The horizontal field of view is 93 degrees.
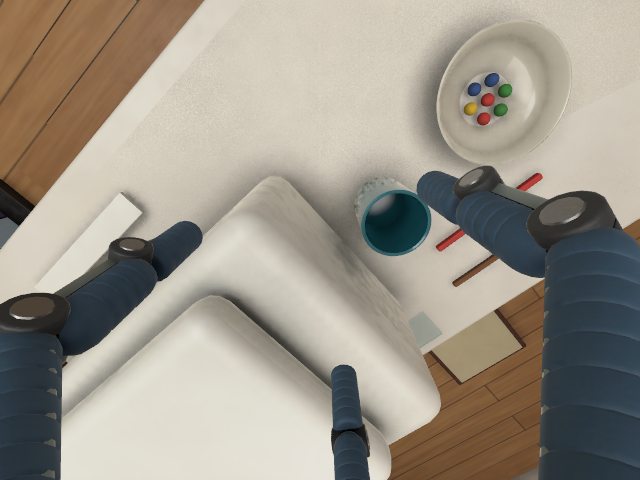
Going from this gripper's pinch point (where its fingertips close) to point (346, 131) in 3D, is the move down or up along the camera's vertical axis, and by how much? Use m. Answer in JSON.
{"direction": "up", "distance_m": 0.163}

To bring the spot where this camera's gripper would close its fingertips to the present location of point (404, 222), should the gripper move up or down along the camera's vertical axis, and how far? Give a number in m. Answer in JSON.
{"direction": "up", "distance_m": 0.042}

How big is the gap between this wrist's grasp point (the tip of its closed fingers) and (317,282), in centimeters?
9.8

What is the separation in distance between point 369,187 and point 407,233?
77 mm

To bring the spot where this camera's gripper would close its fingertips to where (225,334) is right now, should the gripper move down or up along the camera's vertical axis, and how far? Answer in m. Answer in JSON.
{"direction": "down", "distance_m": 0.050}

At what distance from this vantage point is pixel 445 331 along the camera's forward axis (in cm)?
52.4

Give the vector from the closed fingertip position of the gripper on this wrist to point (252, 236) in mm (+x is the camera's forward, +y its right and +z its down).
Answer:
(73, -53, -21)

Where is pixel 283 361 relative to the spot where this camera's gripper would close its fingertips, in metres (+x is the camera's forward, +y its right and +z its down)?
(0.079, -0.030, 0.080)

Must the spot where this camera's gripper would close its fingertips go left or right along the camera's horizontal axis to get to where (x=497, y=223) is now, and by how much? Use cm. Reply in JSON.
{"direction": "right", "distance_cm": 4.7}

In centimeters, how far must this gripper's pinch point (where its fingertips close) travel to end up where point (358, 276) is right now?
21.1

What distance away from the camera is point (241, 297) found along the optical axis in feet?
0.84

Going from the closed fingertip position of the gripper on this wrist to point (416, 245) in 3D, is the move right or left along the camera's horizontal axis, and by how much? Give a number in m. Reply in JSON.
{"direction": "right", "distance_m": 0.113}

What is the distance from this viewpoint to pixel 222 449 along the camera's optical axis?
250 mm

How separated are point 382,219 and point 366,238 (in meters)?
0.10

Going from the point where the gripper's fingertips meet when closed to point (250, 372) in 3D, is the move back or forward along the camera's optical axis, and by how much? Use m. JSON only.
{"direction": "forward", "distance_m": 0.058}

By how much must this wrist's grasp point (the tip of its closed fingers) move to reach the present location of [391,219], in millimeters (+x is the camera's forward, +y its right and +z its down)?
(278, 104, -48)

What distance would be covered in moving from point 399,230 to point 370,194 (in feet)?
0.26

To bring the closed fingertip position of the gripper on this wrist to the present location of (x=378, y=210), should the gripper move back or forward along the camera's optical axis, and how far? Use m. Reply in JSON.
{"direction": "forward", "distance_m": 0.273}

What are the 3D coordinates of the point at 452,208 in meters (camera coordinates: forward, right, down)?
(0.112, 0.049, -0.012)

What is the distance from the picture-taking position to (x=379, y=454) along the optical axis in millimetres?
271
